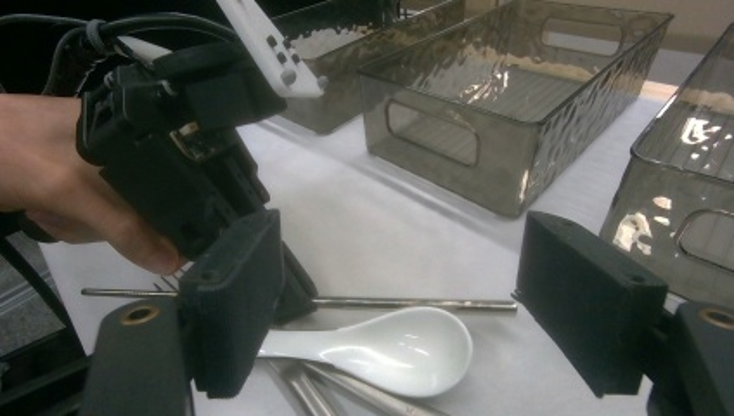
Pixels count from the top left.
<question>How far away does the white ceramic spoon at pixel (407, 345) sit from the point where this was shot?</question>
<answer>19.2 cm</answer>
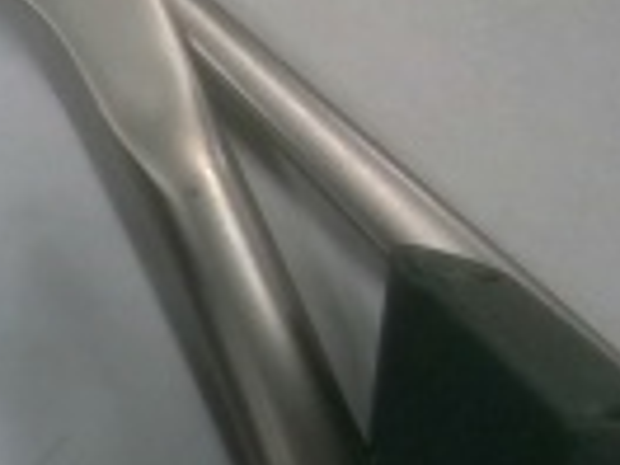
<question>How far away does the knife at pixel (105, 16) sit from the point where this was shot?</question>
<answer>11.5 cm</answer>
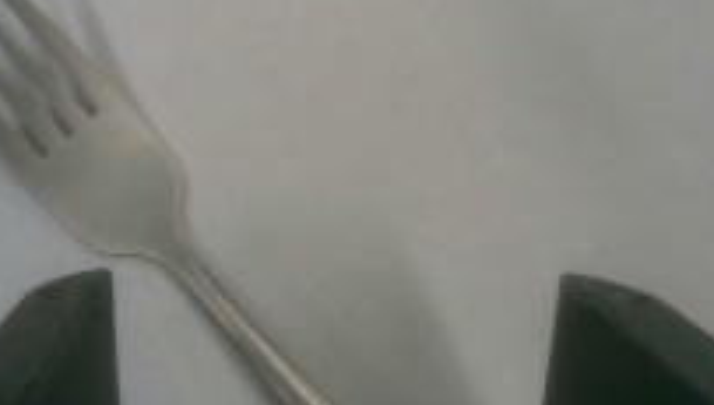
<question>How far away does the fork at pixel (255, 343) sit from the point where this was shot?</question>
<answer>13.5 cm</answer>
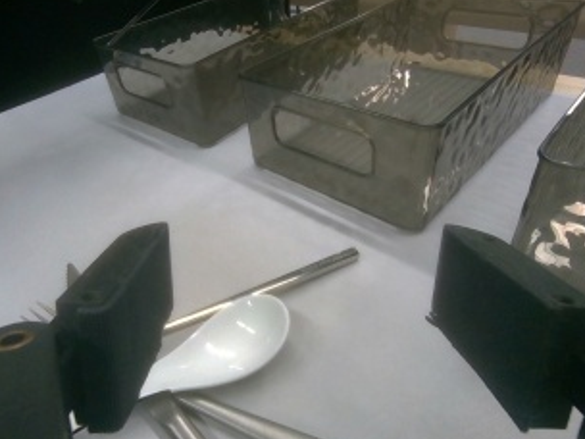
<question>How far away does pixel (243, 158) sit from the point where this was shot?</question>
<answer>35.8 cm</answer>
